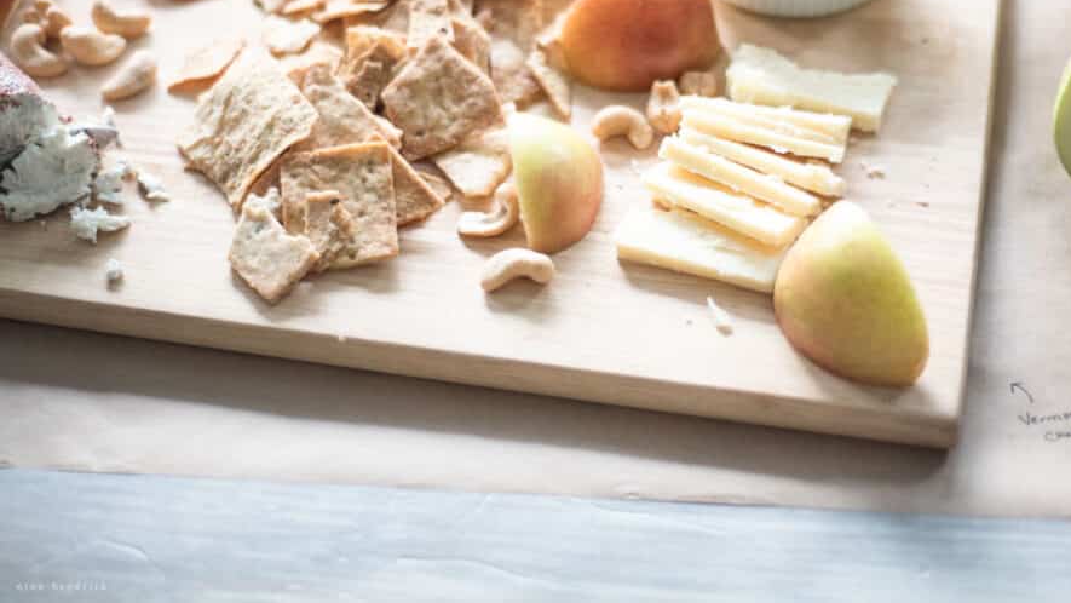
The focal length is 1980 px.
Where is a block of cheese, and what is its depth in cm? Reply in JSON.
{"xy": [697, 248], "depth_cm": 69.5}
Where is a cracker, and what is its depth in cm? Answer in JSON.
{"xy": [246, 125], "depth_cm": 73.2}
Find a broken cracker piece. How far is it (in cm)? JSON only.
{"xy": [268, 252], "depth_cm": 69.8}
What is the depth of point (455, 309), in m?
0.692
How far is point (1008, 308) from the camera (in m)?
0.701
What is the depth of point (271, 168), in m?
0.726
